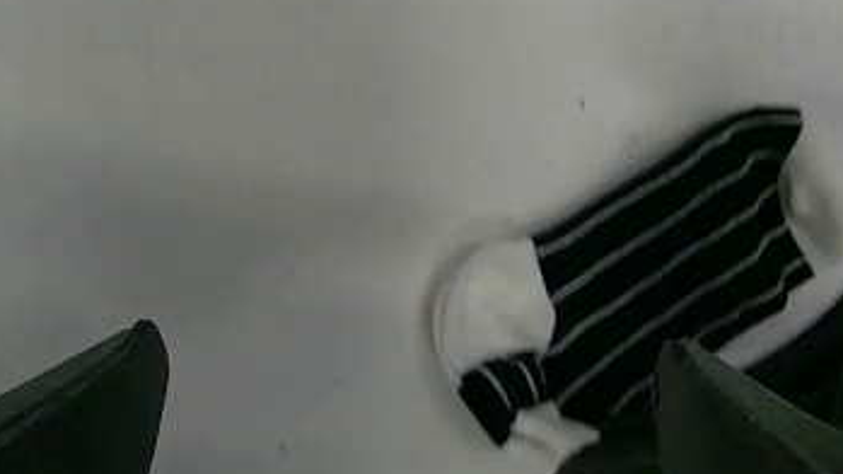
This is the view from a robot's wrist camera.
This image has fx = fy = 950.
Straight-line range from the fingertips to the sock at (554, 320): 16.4 cm.
